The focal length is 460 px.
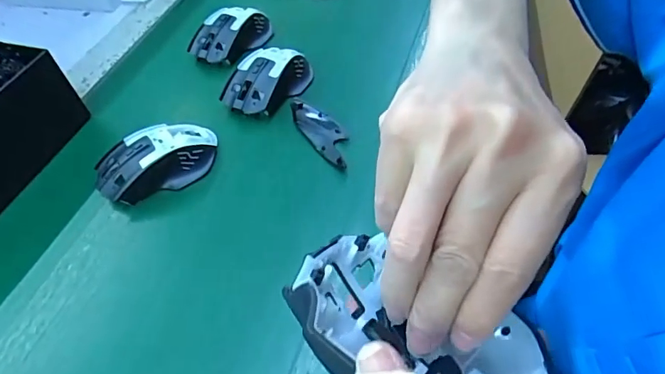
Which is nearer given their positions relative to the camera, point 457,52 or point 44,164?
point 457,52

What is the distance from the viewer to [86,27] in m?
0.64

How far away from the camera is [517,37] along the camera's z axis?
7.81 inches

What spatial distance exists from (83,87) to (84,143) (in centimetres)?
9.4

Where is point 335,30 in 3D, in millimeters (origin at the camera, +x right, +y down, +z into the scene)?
(4, -225, 656)

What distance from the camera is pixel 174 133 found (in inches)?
17.49

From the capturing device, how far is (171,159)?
42.1 centimetres

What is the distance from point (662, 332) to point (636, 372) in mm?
25

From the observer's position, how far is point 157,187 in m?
0.42

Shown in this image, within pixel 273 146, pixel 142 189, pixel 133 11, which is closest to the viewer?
pixel 142 189

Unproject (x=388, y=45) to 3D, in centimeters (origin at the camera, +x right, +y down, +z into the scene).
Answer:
(8.4, -21.1, 68.1)

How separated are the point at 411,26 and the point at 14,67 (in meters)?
0.50

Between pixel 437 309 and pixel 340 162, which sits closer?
pixel 437 309

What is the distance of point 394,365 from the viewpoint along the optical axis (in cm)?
14.5

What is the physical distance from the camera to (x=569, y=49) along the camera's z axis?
0.51 meters

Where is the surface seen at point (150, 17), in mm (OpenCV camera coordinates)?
(-253, -235, 633)

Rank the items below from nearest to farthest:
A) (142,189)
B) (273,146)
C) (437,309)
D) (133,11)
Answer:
(437,309) < (142,189) < (273,146) < (133,11)

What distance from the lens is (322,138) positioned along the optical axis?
454mm

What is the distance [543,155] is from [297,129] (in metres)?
0.34

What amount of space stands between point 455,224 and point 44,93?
1.522 ft

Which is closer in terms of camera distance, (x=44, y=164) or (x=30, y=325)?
(x=30, y=325)

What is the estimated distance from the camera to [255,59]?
0.49m

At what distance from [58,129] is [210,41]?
193 millimetres
